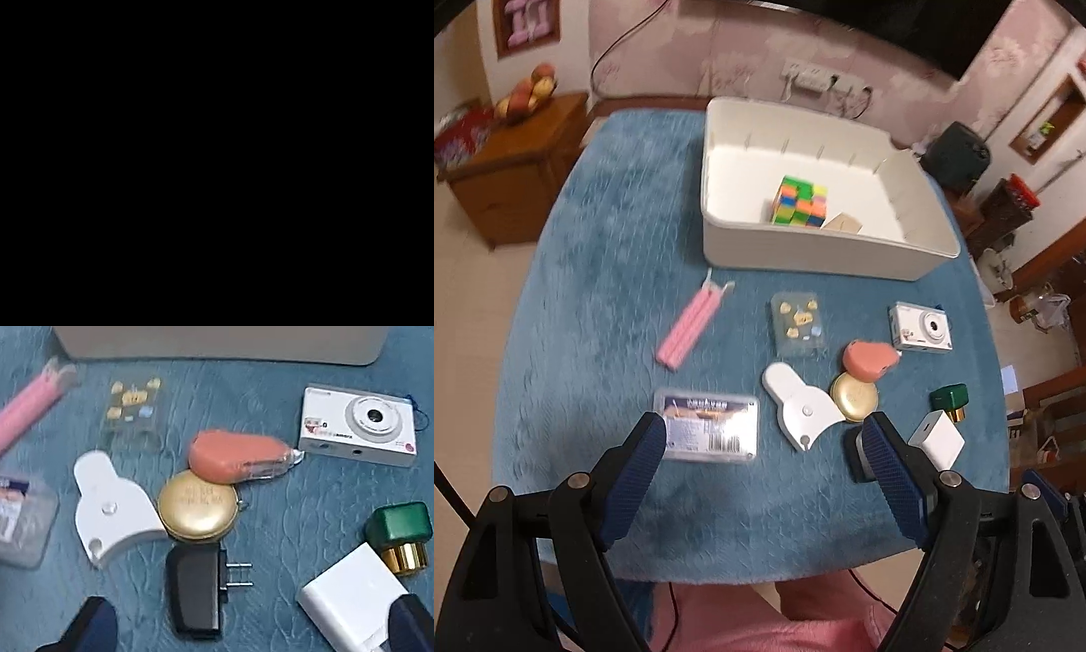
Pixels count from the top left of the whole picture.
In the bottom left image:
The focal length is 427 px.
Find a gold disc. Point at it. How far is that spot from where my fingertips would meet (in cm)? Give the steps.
Where the fingertips would meet: pixel (257, 606), depth ≈ 12.9 cm
Gold disc: pixel (196, 513), depth ≈ 27.4 cm
Forward = object depth − fingertip depth = 27.4 − 12.9 = 14.5 cm
Right of the fingertips ≈ -3.8 cm
Down from the fingertips ≈ -2.1 cm
Distance = √(forward² + right² + down²) = √(14.5² + (-3.8)² + (-2.1)²) = 15.1 cm
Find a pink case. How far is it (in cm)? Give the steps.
Location: (237, 456)
Opposite edges: (188, 453), (293, 465)
Size in pixels = √((293 − 188)² + (465 − 453)²) = 106 px
Actual size ≈ 7.3 cm
Distance from the camera = focal length × actual size ÷ size in pixels = 427 × 7.3 ÷ 106 = 29.4 cm
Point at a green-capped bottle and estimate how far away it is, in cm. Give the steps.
Location: (399, 536)
Opposite edges: (394, 504), (403, 576)
Size in pixels = √((403 − 394)² + (576 − 504)²) = 73 px
Actual size ≈ 4.6 cm
Distance from the camera = focal length × actual size ÷ size in pixels = 427 × 4.6 ÷ 73 = 26.9 cm
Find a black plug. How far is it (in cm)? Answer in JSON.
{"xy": [196, 597], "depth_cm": 24.2}
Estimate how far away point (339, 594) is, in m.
0.238
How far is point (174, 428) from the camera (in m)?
0.325
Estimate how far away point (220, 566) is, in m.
0.253
